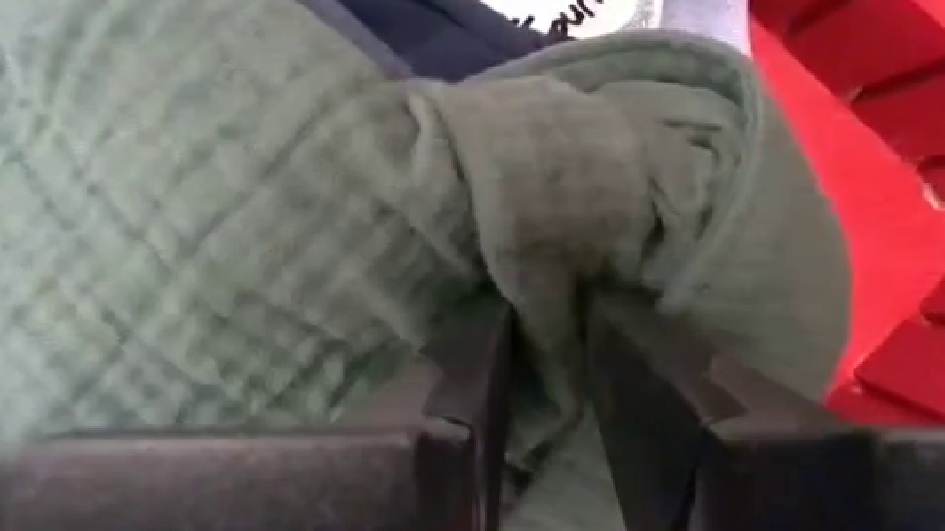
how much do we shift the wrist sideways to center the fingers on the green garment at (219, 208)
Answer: 0.052 metres left
